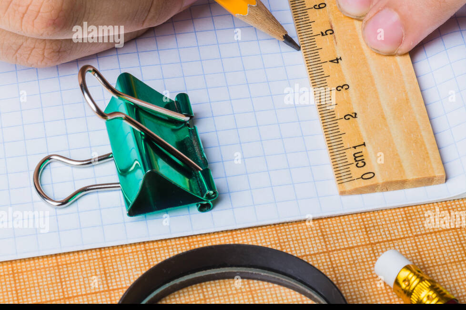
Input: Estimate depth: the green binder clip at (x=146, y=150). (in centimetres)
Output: 24.4
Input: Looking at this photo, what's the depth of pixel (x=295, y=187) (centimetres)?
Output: 25.5
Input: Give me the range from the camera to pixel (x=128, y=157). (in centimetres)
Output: 24.5
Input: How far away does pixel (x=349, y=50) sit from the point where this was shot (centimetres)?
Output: 27.9
